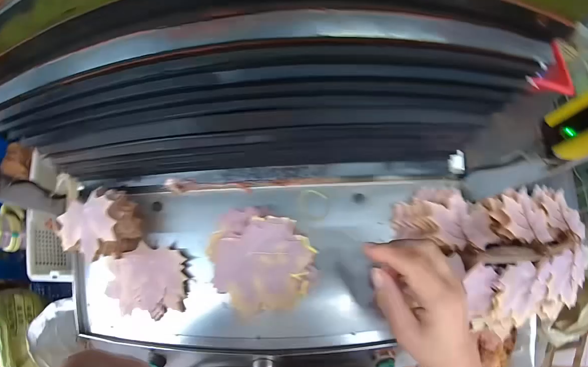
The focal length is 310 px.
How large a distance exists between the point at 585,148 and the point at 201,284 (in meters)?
0.394

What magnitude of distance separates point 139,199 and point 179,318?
0.509 ft

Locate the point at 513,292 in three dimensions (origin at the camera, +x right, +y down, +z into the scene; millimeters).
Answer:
(244, 120, 264)

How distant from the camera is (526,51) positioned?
5.92 inches

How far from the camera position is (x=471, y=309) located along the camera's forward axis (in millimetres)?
277

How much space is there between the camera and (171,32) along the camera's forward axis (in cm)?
15.6

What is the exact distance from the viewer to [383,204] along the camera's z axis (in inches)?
14.14

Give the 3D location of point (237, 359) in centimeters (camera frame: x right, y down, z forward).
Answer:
(-8.8, 25.3, 39.1)

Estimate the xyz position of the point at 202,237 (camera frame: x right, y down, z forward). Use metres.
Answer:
(-0.112, 0.064, 0.359)

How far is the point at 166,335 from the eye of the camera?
0.329 metres

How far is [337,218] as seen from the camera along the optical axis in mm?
364

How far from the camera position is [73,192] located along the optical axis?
33.3cm

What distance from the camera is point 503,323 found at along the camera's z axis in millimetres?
281

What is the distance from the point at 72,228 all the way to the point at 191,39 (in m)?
0.270

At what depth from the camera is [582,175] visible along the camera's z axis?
0.502m

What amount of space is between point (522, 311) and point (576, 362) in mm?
1141
